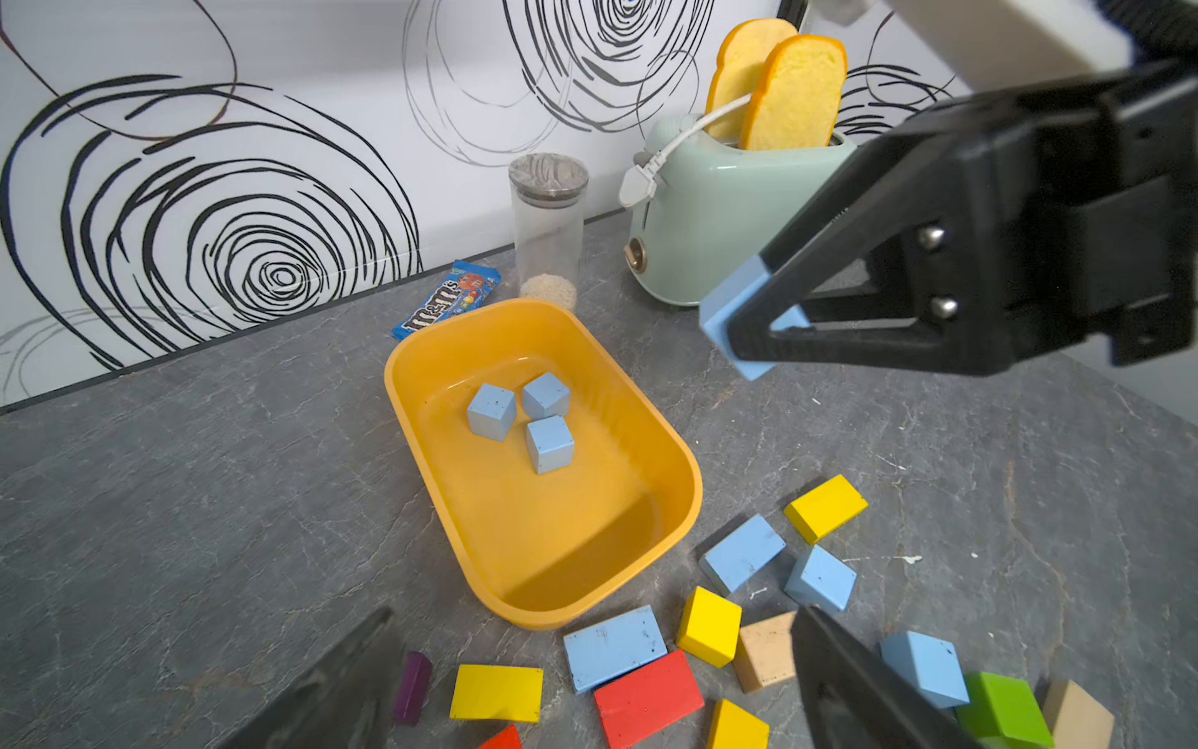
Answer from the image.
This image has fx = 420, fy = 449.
2.8 in wide hole, one of the blue building blocks pass or not
a: Yes
b: No
Answer: a
I'm wondering how far the tray at (569, 538) is from the toaster at (713, 220).
a: 12.1 in
b: 23.6 in
Answer: a
Which of the tray and the toaster is at the front, depth-wise?
a: the tray
b: the toaster
Answer: a
